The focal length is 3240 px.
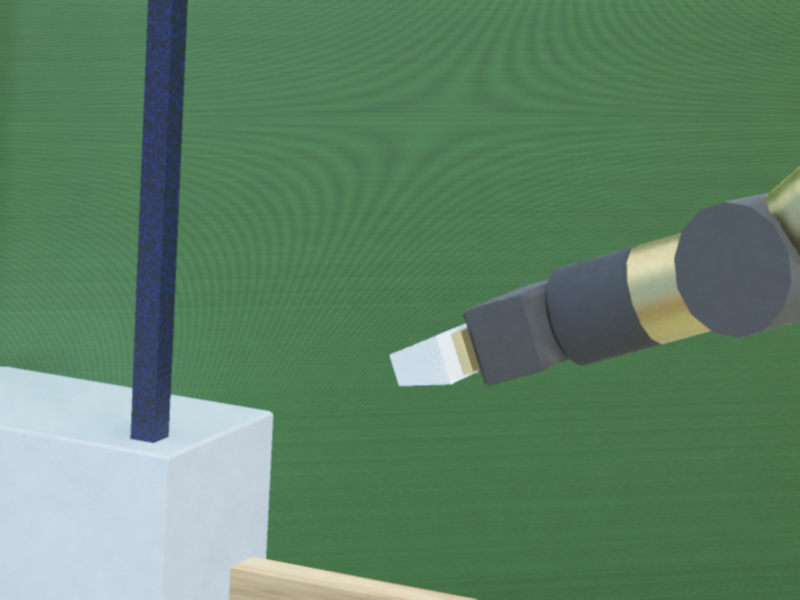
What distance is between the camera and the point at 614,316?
1708mm

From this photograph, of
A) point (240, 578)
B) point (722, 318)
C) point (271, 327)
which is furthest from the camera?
point (271, 327)

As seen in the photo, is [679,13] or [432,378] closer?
[432,378]

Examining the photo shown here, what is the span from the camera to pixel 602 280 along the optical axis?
67.42 inches

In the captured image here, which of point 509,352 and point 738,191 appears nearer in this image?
point 509,352

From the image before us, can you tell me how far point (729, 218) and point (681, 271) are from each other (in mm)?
41

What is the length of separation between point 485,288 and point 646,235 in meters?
0.26

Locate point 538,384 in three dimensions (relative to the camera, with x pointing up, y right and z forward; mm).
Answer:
(-126, 206, 4822)

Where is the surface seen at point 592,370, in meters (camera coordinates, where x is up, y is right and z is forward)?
(-0.105, 0.288, 4.848)

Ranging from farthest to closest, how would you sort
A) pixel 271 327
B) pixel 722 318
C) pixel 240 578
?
pixel 271 327
pixel 722 318
pixel 240 578

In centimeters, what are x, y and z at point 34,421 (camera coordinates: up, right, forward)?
(-15.9, -47.8, 424.1)

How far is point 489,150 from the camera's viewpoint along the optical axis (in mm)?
4714

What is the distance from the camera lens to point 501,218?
4744 millimetres

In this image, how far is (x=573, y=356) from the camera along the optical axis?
5.677 feet

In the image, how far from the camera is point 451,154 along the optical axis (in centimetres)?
469.5

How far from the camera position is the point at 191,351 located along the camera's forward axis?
15.162ft

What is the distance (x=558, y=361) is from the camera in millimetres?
1731

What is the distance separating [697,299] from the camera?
1.68 meters

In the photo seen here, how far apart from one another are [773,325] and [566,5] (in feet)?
10.10

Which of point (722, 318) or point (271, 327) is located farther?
point (271, 327)

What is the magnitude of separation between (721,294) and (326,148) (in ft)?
9.76

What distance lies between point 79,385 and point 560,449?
0.80 metres
